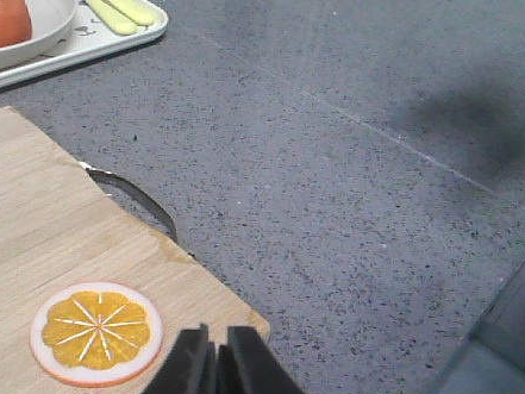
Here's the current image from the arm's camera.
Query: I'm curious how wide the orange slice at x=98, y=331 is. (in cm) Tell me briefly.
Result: It measures about 5.8 cm.
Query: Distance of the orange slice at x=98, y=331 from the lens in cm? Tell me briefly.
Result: Maybe 26.6 cm.
